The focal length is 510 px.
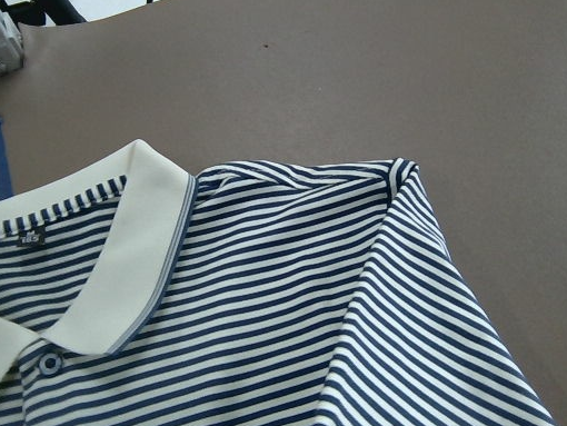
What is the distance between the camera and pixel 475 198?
11.38 inches

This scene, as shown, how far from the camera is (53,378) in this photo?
0.795 feet

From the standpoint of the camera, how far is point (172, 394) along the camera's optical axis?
24.2 cm

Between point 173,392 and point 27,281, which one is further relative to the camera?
point 27,281

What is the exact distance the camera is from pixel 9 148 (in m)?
0.316

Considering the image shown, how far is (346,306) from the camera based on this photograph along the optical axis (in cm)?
25.8

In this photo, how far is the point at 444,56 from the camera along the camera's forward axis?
1.115 feet

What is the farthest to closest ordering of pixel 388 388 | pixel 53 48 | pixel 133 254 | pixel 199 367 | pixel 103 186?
pixel 53 48
pixel 103 186
pixel 133 254
pixel 199 367
pixel 388 388

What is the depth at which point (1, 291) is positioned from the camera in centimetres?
26.7

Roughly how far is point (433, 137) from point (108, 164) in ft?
0.630

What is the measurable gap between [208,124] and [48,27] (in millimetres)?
147

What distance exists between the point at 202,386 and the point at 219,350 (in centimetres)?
1.8

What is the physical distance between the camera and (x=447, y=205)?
28.8 cm

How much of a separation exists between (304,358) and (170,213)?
103 millimetres

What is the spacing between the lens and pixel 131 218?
277 mm

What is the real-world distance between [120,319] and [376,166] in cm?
15.7

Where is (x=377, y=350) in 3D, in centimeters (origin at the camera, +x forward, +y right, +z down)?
(23.3, 4.2, 6.2)

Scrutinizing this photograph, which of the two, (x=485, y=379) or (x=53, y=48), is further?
(x=53, y=48)

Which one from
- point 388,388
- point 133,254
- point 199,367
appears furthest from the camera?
point 133,254

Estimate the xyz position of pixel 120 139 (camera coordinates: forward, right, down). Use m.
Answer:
(0.318, -0.102, -0.046)

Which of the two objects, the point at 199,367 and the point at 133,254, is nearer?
the point at 199,367

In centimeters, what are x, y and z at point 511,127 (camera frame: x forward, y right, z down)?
(31.1, 13.5, -5.1)

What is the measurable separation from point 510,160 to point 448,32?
10.6 cm
